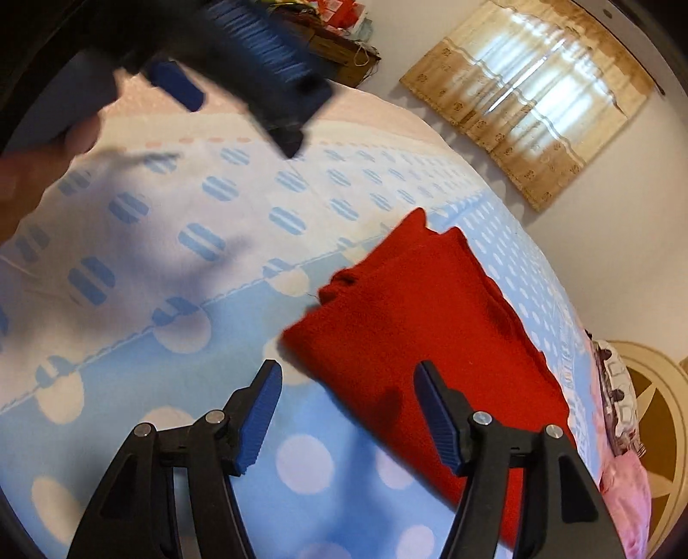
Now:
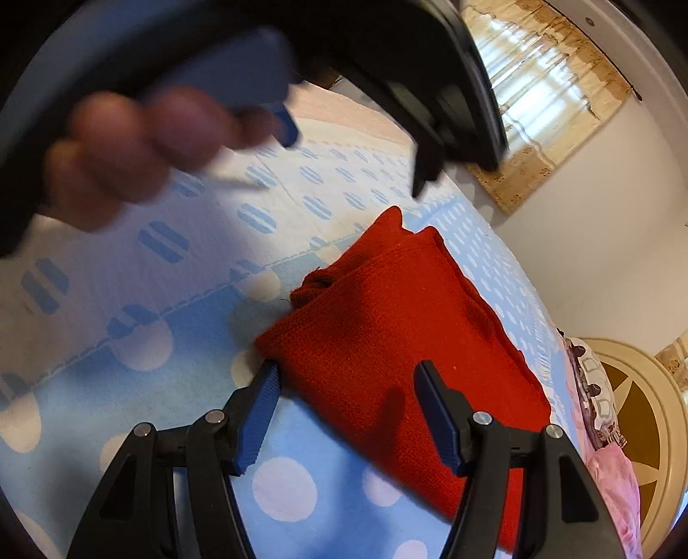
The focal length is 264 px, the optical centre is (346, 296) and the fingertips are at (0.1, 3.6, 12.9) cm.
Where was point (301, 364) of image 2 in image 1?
[324, 354]
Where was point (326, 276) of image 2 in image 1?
[351, 275]
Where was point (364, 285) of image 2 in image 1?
[386, 284]
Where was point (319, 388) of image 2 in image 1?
[340, 376]
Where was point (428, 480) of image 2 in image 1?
[438, 469]
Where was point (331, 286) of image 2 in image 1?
[355, 284]
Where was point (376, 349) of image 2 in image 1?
[394, 343]
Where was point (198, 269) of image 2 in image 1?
[234, 266]
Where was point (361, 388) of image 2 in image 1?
[379, 378]
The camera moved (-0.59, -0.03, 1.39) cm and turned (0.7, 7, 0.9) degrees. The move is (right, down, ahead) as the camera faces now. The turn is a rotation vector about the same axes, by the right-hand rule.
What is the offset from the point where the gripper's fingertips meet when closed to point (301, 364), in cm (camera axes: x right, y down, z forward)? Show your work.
Match in image 1: (324, 354)
Lens distortion: small
Corrected for the turn = (324, 354) rotated by (-0.7, -7, -0.9) degrees = (292, 359)
Parallax in x = 292 - 301 = -9 px, too small to triangulate
Depth by eye: about 11.5 cm
Right of the camera = (x - centre x) * depth / focal length = (301 - 346) * 11.5 / 264 = -2.0 cm
Down from the camera = (y - centre y) * depth / focal length = (364 - 296) * 11.5 / 264 = 3.0 cm
Offset = (right, down, depth) - fingertips = (-2.0, 3.0, 11.5) - (0.1, 3.6, 12.9) = (-2.1, -0.6, -1.4) cm
Would the fingertips close on that exact spot? maybe
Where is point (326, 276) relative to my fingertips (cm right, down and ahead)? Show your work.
Match in image 1: (351, 275)
Lens distortion: small
Corrected for the turn = (351, 275) rotated by (-0.7, -7, -0.9) degrees = (318, 278)
Parallax in x = 318 - 326 = -8 px, too small to triangulate
Depth by eye: about 15.4 cm
Right of the camera = (x - centre x) * depth / focal length = (326 - 346) * 15.4 / 264 = -1.2 cm
Down from the camera = (y - centre y) * depth / focal length = (276 - 296) * 15.4 / 264 = -1.2 cm
Offset = (right, down, depth) - fingertips = (-1.2, -1.2, 15.4) - (0.1, 3.6, 12.9) = (-1.3, -4.8, 2.5) cm
Would the fingertips close on that exact spot? no
